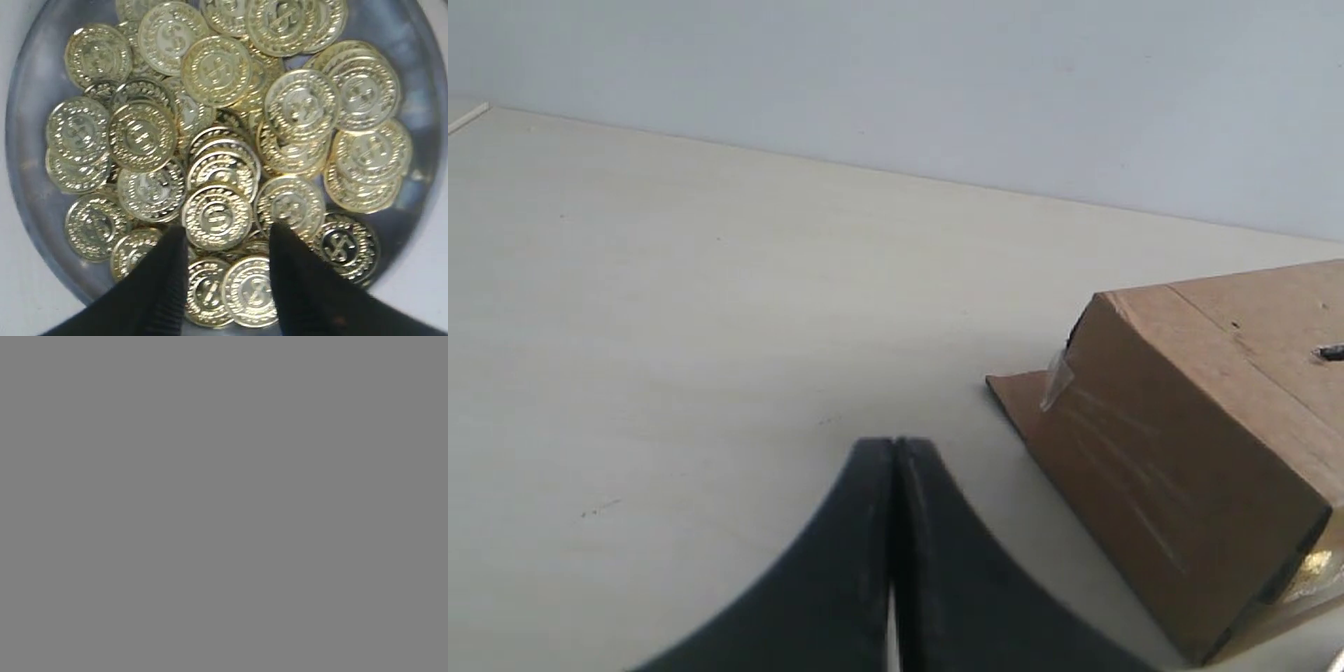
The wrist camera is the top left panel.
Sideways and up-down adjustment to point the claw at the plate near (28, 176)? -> 98mm to the left, then 3mm up
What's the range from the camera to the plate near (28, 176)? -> 173mm
